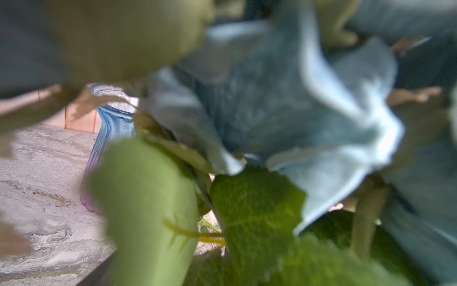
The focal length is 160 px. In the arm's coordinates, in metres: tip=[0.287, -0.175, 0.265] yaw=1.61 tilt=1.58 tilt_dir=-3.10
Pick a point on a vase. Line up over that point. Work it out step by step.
Vase: pixel (116, 112)
Spot straight below the gripper: below the image
Error right in the image ≈ -0.145 m
Error up in the image ≈ 0.155 m
Image right, in the arm's axes = (cos(yaw), sin(yaw)) = (cos(1.61), sin(1.61)) = (-0.039, 0.999)
Image up, in the arm's axes = (-sin(yaw), cos(yaw)) = (-0.999, -0.039)
Move = error right × image right + error up × image up = -0.145 × (-0.039, 0.999) + 0.155 × (-0.999, -0.039) = (-0.149, -0.151) m
Goal = tip + move = (0.287, -0.175) + (-0.149, -0.151) = (0.138, -0.326) m
Length of the move = √((-0.149)² + (-0.151)²) = 0.212 m
Lined up before the move (within 0.02 m)? 0.212 ≥ 0.02, so no
